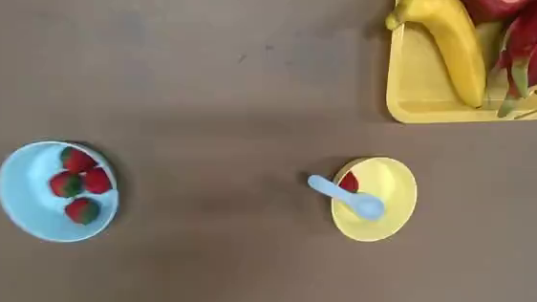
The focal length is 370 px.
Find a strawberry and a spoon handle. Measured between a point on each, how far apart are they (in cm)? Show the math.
Strawberry: at (82, 210), depth ≈ 42.3 cm
Spoon handle: at (316, 182), depth ≈ 45.3 cm
Offset across the image ≈ 27.4 cm
Depth offset = 45.3 - 42.3 = 3.0 cm
Straight-line distance = sqrt(offset across the image^2 + depth offset^2) = sqrt(27.4^2 + 3.0^2) = 27.6 cm
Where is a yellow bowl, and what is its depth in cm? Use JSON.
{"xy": [384, 177], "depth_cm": 51.6}
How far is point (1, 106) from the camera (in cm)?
40.8
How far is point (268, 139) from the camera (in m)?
0.480
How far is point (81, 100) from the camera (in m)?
0.422
